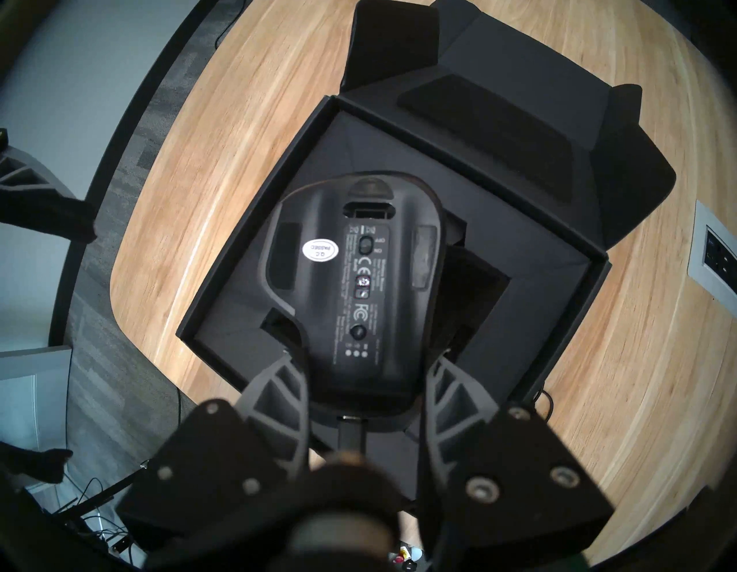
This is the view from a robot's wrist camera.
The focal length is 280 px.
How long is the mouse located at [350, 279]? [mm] 97 mm
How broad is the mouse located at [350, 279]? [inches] 2.7 in
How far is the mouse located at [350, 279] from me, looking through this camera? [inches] 4.4 in
